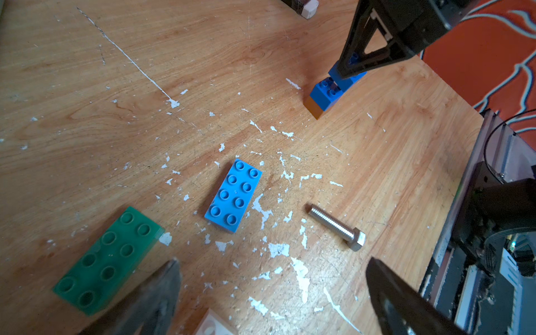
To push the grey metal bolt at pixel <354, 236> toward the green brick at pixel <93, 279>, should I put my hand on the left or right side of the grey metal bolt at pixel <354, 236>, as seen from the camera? right
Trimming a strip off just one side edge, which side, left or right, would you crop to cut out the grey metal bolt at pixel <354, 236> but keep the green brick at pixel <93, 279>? right
